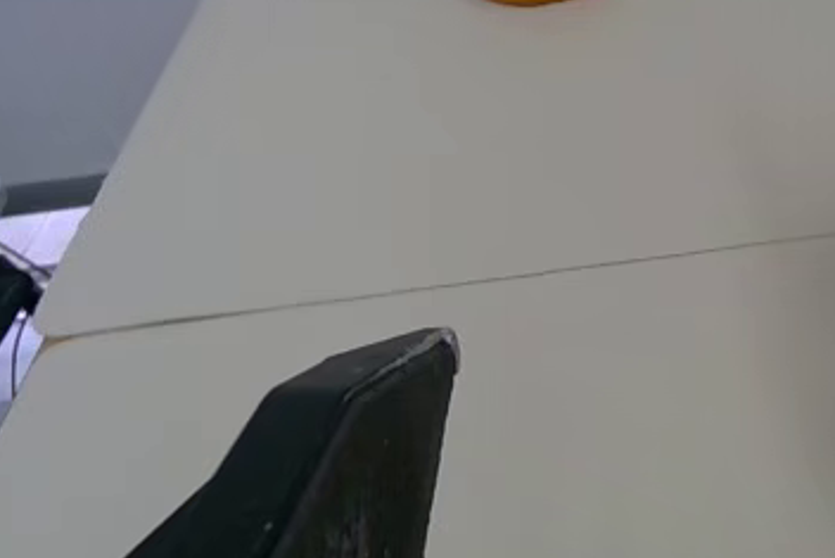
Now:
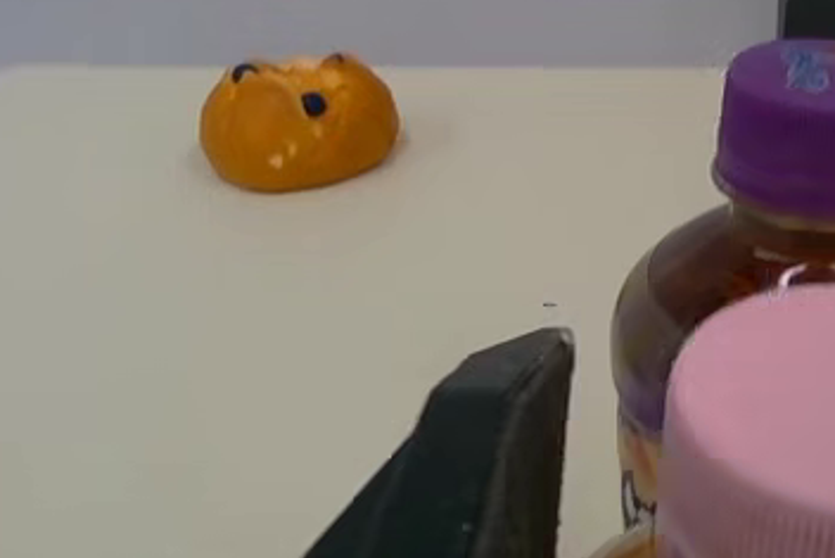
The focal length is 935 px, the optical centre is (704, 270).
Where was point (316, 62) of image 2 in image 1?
out of view
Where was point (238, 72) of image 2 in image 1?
out of view
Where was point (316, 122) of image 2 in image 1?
out of view
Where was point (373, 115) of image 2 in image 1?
out of view
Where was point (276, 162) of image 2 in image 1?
out of view
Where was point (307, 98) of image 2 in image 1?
out of view
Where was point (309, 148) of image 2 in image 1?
out of view
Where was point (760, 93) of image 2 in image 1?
out of view
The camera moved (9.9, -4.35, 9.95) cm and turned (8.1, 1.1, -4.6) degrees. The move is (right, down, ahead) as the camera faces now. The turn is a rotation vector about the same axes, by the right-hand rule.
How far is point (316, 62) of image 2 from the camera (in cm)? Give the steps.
Same point in image 1: out of view, so can't triangulate
Depth by eye ≈ 42.9 cm
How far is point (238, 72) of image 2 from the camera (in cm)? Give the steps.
Same point in image 1: out of view, so can't triangulate
Depth by eye ≈ 41.1 cm
